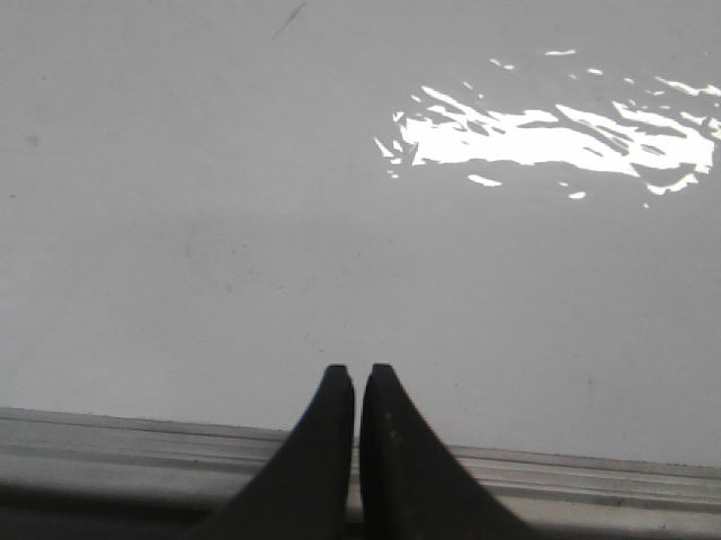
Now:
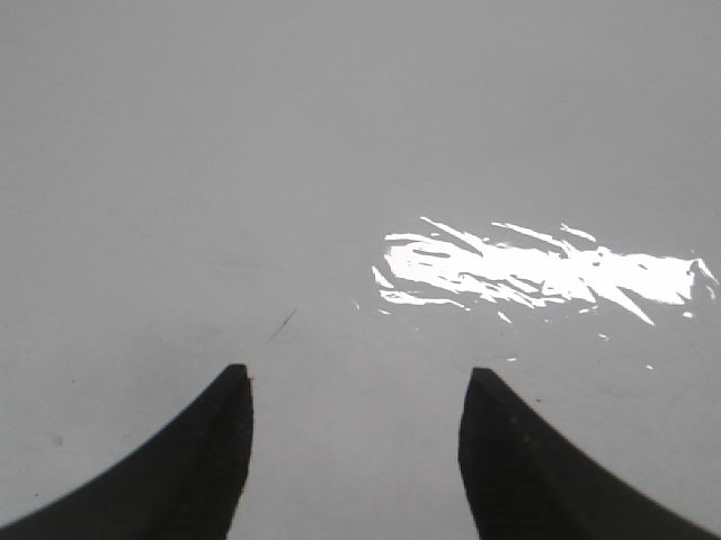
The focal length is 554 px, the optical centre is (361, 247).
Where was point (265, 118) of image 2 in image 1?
out of view
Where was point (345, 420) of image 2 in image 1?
[369, 124]
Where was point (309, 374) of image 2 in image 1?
[324, 75]
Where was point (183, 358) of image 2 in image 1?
[173, 56]
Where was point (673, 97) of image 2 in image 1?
out of view
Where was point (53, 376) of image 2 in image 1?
[21, 74]
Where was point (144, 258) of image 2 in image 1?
out of view
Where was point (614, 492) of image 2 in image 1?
on the gripper
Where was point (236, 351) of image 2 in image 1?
[236, 49]
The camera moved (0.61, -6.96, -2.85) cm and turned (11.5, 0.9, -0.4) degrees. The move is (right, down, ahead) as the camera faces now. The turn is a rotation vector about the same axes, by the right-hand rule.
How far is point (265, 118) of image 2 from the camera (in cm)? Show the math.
In image 1: out of view, so can't triangulate
Depth ≈ 26.5 cm
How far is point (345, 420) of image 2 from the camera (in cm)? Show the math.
In image 1: (369, 124)
Lens distortion: small
Without the rotation = (369, 124) rotated by (-11.5, -0.9, 0.4) degrees = (361, 237)
Parallax in y = 237 − 420 = -183 px
Pixels from centre = 237 − 247 = -10 px
Depth = (focal length × move down − pixels from centre × move ahead) / parallax = (554 × (-6.96) − (-10) × (-2.85)) / (-183) = (-3855.84 − 28.5) / (-183) = -3884.34 / (-183) = 21.2 cm
